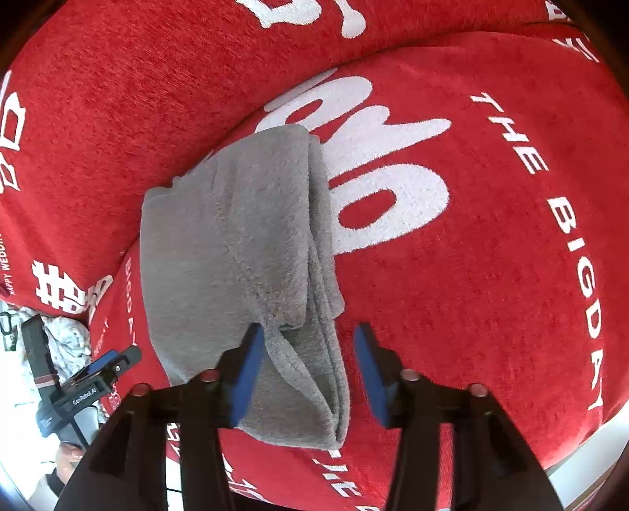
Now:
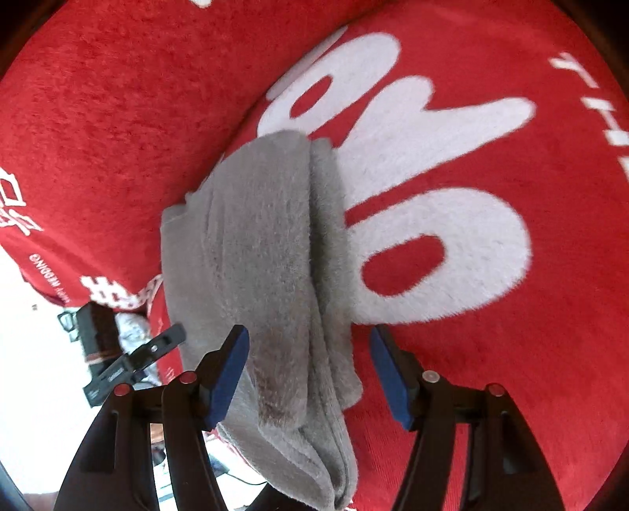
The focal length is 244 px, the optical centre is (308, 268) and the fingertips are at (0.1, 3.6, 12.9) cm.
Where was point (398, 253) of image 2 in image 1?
[364, 202]
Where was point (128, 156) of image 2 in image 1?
[148, 123]
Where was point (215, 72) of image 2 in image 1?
[246, 77]
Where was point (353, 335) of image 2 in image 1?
[335, 265]
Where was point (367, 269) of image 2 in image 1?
[343, 215]
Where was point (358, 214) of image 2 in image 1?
[337, 181]
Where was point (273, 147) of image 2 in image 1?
[285, 133]
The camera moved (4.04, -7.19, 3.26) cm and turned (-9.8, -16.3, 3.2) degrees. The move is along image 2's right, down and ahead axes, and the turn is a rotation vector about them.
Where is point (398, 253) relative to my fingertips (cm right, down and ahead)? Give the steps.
Same point in image 1: (364, 202)
Lens distortion: small
With the camera's turn undone = (364, 202) rotated by (9.8, 16.3, -3.2) degrees = (446, 137)
Shift in y = 137 - 253 = -116 px
Pixels from centre = 137 - 268 = -131 px
Depth = (focal length * move down - pixels from centre * move ahead) / shift = (244 * (-7.19) - (-131) * 3.26) / (-116) = (-1754.36 - (-427.06)) / (-116) = -1327.3 / (-116) = 11.4 cm
Right of the camera ~ 4.4 cm
Down from the camera ~ -0.7 cm
Offset = (right, down, depth) - fingertips = (4.4, -0.7, 11.4) - (0.1, 3.6, 12.9) = (4.3, -4.3, -1.5) cm
If I closed now, would that point be between the fingertips? no
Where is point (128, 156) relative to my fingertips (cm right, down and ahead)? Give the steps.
Same point in image 1: (148, 123)
Lens distortion: significant, but it mostly cancels in the depth
With the camera's turn undone = (148, 123) rotated by (9.8, 16.3, -3.2) degrees = (214, 94)
Shift in x = 214 - 128 = 86 px
Pixels from centre = 214 - 308 = -94 px
Depth = (focal length * move right - pixels from centre * move ahead) / shift = (244 * 4.04 - (-94) * 3.26) / 86 = (985.76 - (-306.44)) / 86 = 1292.2 / 86 = 15.0 cm
Right of the camera ~ -15.4 cm
Down from the camera ~ -9.6 cm
Offset = (right, down, depth) - fingertips = (-15.4, -9.6, 15.0) - (0.1, 3.6, 12.9) = (-15.5, -13.2, 2.1) cm
If I closed now, would that point be between the fingertips? no
